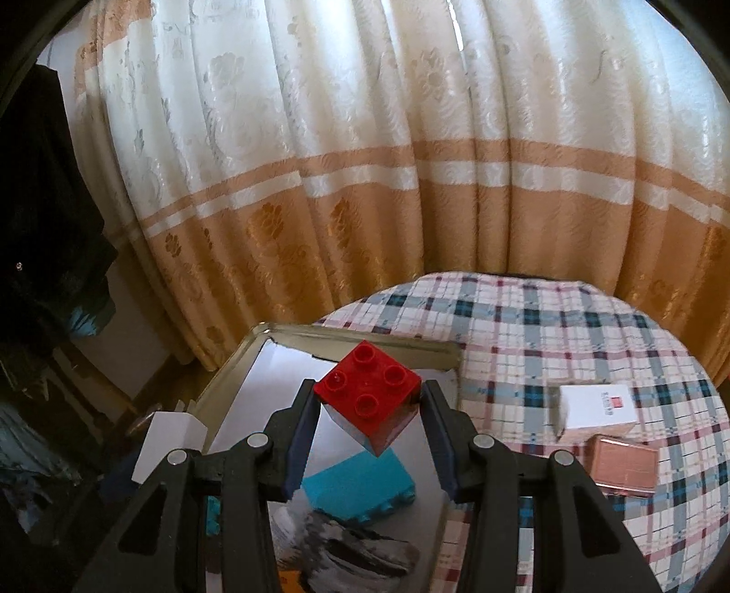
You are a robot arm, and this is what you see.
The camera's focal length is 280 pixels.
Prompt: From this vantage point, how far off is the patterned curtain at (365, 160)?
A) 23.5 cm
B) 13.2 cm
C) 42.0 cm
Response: C

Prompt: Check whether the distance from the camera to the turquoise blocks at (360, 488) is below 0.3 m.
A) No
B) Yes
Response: B

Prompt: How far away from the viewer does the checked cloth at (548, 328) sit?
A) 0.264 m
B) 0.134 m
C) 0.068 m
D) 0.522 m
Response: A

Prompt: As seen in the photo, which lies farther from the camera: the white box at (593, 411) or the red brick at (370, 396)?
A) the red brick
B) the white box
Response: B

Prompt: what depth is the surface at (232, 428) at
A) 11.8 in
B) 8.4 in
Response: B

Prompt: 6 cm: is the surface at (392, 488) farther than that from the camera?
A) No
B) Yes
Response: B

